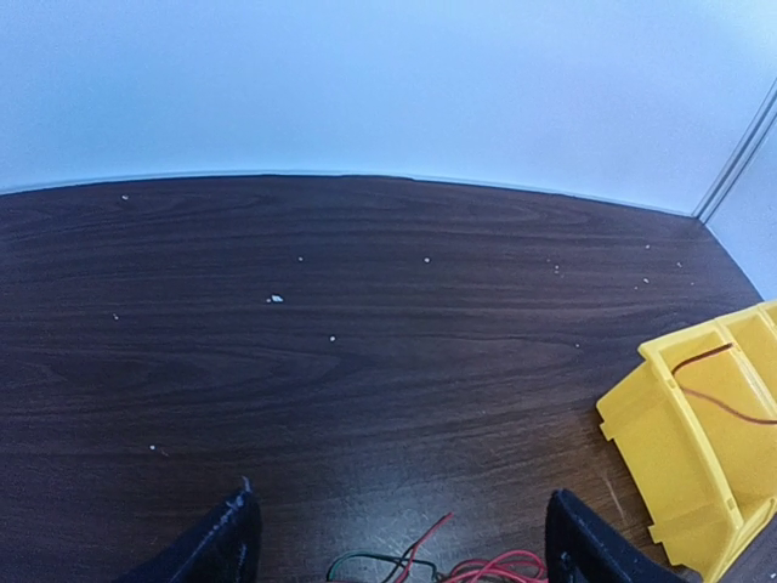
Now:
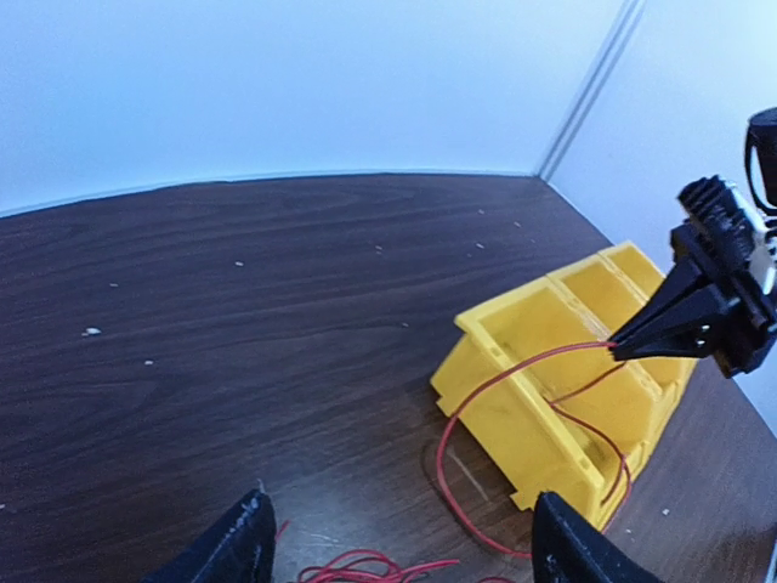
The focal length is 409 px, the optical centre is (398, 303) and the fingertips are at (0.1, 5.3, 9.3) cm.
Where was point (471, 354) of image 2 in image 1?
[645, 382]
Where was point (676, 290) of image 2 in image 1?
out of view
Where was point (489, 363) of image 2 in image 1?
[663, 394]
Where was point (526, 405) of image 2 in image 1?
[690, 439]
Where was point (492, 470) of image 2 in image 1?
[636, 499]
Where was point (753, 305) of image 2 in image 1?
out of view
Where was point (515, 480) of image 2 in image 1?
[654, 512]
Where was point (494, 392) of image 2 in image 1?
[659, 424]
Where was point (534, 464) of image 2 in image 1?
[678, 500]
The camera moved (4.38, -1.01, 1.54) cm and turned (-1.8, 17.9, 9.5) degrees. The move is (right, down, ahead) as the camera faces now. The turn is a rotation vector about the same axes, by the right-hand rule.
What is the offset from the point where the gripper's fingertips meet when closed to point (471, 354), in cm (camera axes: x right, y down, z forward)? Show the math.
In image 1: (645, 382)
Lens distortion: too large to triangulate
Estimated depth ≈ 26.7 cm
Right of the camera = (x - centre x) * depth / focal length = (471 - 398) * 26.7 / 409 = 4.8 cm
Down from the camera = (y - centre y) * depth / focal length = (354 - 303) * 26.7 / 409 = 3.3 cm
From the fingertips = (right, down, depth) - fingertips = (4.8, 3.3, 26.7) - (0.1, 5.3, 9.3) = (4.7, -2.0, 17.4) cm
If I closed now, would that point be between the fingertips? no
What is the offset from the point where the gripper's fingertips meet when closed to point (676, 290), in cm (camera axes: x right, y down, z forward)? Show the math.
In image 1: out of view, so can't triangulate
Estimated depth ≈ 21.2 cm
Right of the camera ≈ 17.1 cm
Down from the camera ≈ -0.8 cm
From the fingertips = (right, down, depth) - fingertips = (17.1, -0.8, 21.2) - (0.1, 5.3, 9.3) = (17.0, -6.1, 11.9) cm
If I closed now, would that point be between the fingertips? no
